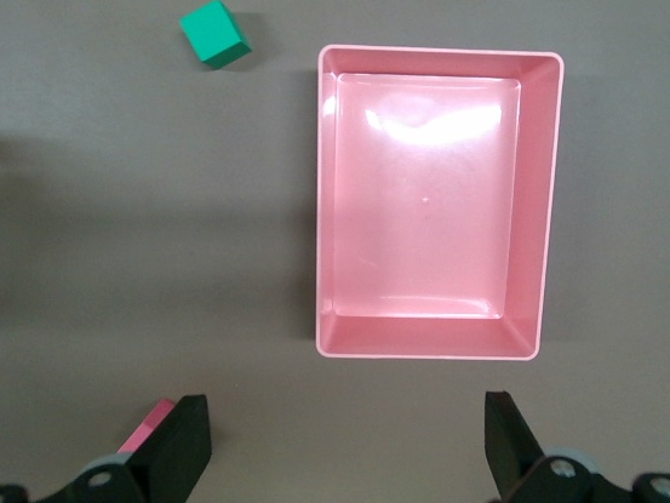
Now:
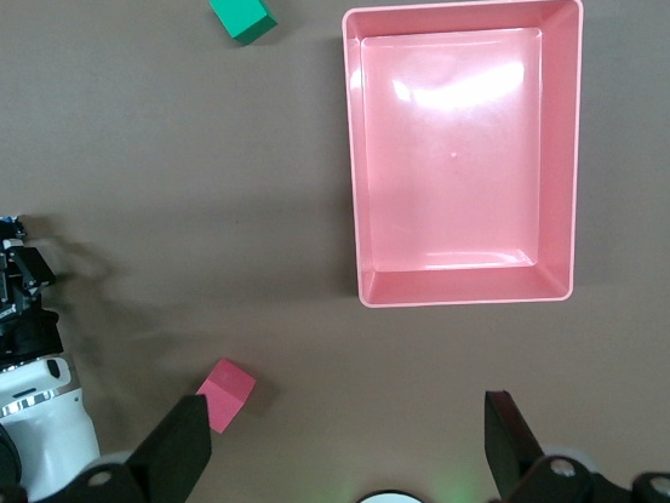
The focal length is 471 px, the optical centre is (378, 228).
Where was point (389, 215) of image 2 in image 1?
[354, 257]
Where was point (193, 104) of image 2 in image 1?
[153, 126]
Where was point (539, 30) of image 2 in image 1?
[519, 83]
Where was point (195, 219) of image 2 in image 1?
[146, 248]
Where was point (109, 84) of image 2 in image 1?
[63, 96]
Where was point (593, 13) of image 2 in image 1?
[572, 71]
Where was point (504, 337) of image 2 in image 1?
[465, 391]
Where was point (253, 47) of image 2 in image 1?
[224, 73]
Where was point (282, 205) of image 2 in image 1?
[242, 239]
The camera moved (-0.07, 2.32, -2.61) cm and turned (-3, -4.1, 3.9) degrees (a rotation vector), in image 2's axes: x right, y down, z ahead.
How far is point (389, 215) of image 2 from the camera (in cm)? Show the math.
Same point in image 1: (354, 257)
Lens distortion: small
With the camera's turn undone = (354, 257) rotated by (3, 4.1, -3.9) degrees = (389, 233)
Shift in y = 233 - 215 = 18 px
Pixels from centre = 233 - 228 = 5 px
Depth = (focal length * move down - pixels from centre * move ahead) / shift = (471 * 2.32 - 5 * (-2.61)) / 18 = (1092.72 - (-13.05)) / 18 = 1105.77 / 18 = 61.4 cm
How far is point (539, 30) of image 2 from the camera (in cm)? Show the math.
Same point in image 1: (519, 83)
Lens distortion: small
With the camera's turn undone = (519, 83) rotated by (3, 4.1, -3.9) degrees = (548, 41)
Shift in y = 41 - 30 = 11 px
Pixels from centre = 41 - 228 = -187 px
Depth = (focal length * move down - pixels from centre * move ahead) / shift = (471 * 2.32 - (-187) * (-2.61)) / 11 = (1092.72 - 488.07) / 11 = 604.65 / 11 = 55.0 cm
